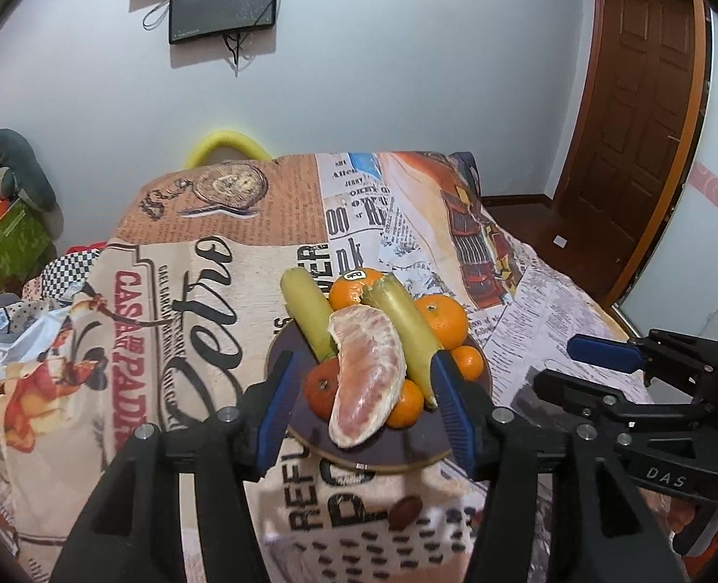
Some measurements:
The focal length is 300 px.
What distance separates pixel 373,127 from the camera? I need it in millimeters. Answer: approx. 1181 mm
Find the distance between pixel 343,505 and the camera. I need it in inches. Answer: approx. 6.7 in
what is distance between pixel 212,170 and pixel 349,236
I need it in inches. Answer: approx. 11.2 in
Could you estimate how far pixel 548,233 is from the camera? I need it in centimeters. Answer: approx. 160.3 cm
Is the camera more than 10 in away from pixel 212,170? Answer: yes
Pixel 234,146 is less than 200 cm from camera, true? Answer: yes
